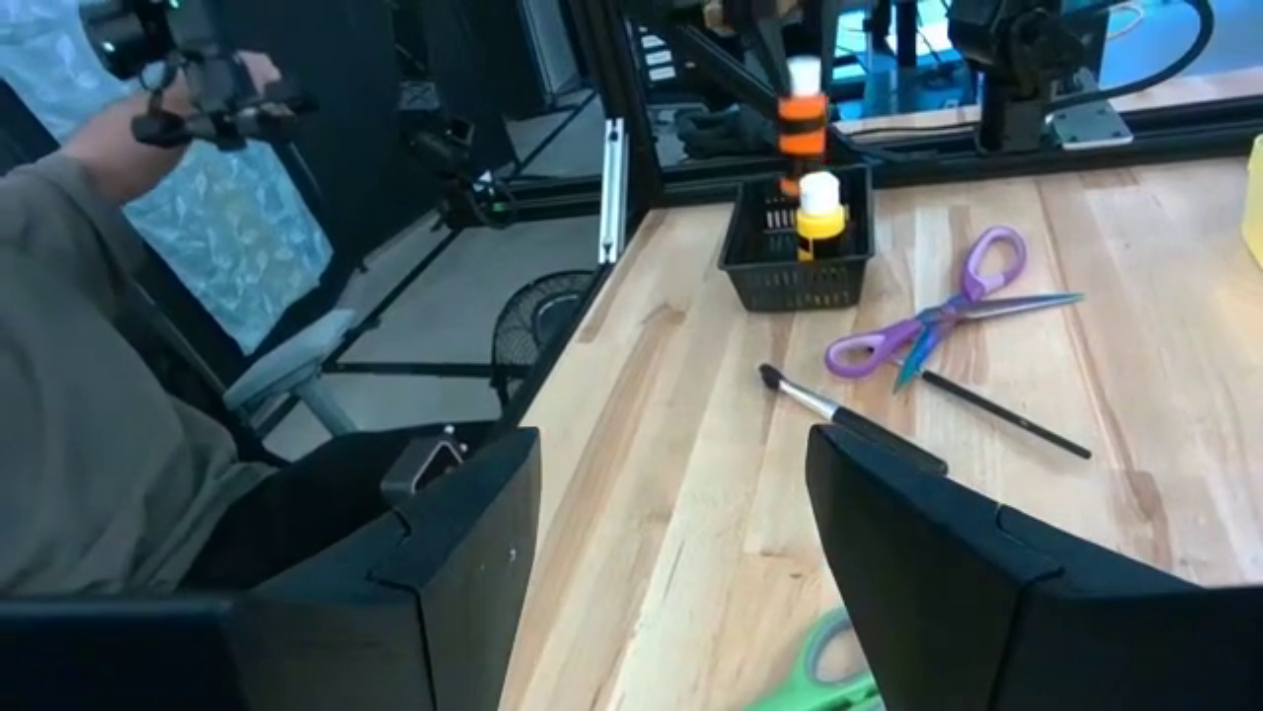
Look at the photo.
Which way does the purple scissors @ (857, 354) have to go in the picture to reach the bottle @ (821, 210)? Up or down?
Up
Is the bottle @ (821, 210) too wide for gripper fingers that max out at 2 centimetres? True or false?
True
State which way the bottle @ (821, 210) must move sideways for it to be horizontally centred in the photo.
Left
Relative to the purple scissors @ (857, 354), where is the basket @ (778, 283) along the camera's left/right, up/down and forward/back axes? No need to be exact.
5 centimetres left; 5 centimetres up; 4 centimetres forward
